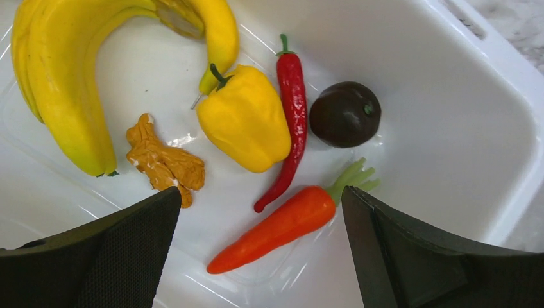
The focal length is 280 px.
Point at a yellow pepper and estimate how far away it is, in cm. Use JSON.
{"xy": [240, 115], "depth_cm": 22.0}
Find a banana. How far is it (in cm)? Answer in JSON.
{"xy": [63, 28], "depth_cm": 19.6}
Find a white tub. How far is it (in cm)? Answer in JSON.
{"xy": [454, 150], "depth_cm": 22.4}
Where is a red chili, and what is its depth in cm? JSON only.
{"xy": [288, 65], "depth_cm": 26.4}
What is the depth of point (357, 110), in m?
0.241
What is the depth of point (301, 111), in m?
0.265
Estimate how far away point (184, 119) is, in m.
0.275
